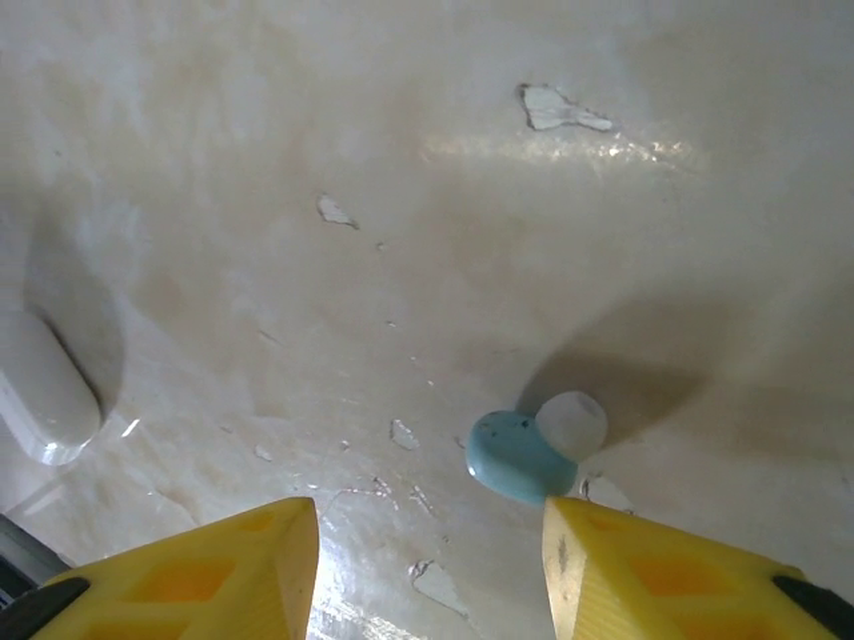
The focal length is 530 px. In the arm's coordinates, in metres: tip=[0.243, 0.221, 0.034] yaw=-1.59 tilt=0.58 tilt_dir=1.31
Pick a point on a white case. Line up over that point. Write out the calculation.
White case: pixel (48, 387)
Spot straight below the gripper: (492, 457)
Error right in the picture ≈ -0.170 m
Error up in the picture ≈ -0.018 m (measured in the arm's xy plane; from this camera angle, the point appears above the landing spot)
Picture right, in the arm's axes = (cos(yaw), sin(yaw)) = (cos(-1.59), sin(-1.59)) = (-0.019, -1.000)
Picture up, in the arm's axes = (-sin(yaw), cos(yaw)) = (1.000, -0.019)
Move = error right × picture right + error up × picture up = -0.170 × (-0.019, -1.000) + (-0.018) × (1.000, -0.019) = (-0.015, 0.170) m
Goal = tip + move = (0.243, 0.221) + (-0.015, 0.170) = (0.228, 0.391) m
Length of the move = √((-0.015)² + 0.170²) = 0.171 m
Lined up already (within 0.02 m)? 0.171 ≥ 0.02, so no
